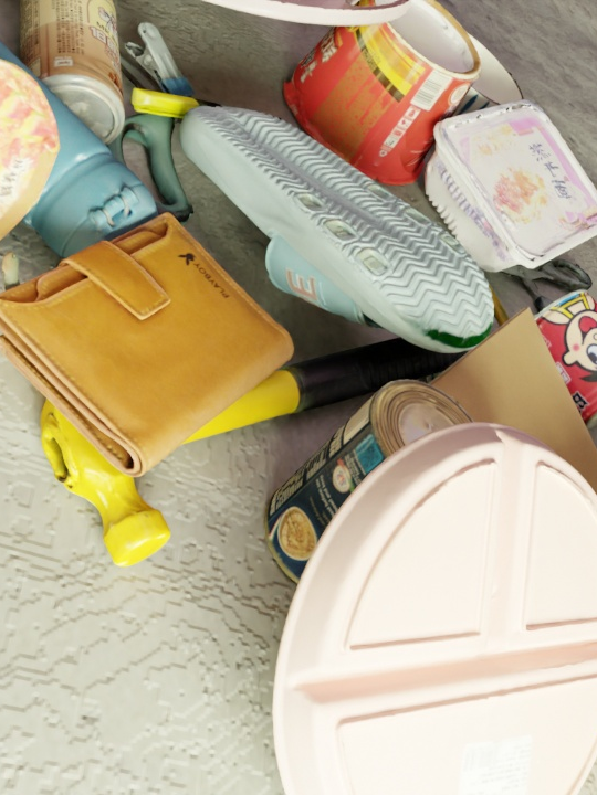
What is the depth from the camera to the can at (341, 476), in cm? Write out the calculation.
Edges: (272, 554), (447, 394)
True size parallel to the image plane ≈ 12.6 cm
Size in pixels = √((447 − 272)² + (554 − 394)²) = 237 px
Focal length ≈ 1010 px
Depth = focal length × true size ÷ size in pixels = 1010 × 12.6 ÷ 237 = 53.7 cm
